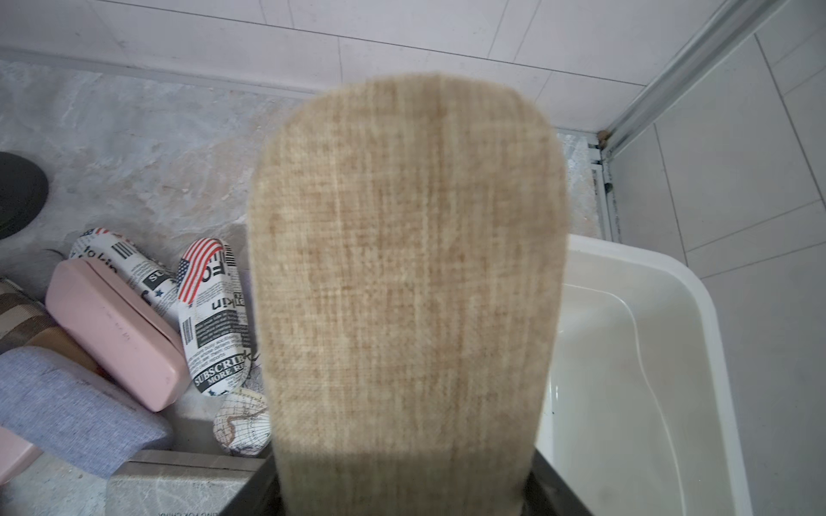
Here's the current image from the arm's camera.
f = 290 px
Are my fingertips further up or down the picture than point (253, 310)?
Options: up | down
down
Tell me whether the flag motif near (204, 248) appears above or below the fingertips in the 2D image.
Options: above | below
above
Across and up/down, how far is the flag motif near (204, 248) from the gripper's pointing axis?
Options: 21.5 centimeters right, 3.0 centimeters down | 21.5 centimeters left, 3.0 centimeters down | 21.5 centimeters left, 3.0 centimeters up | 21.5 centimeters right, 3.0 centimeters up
21.5 centimeters left, 3.0 centimeters down
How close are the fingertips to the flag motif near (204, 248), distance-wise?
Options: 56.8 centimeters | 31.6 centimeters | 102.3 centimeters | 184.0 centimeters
31.6 centimeters
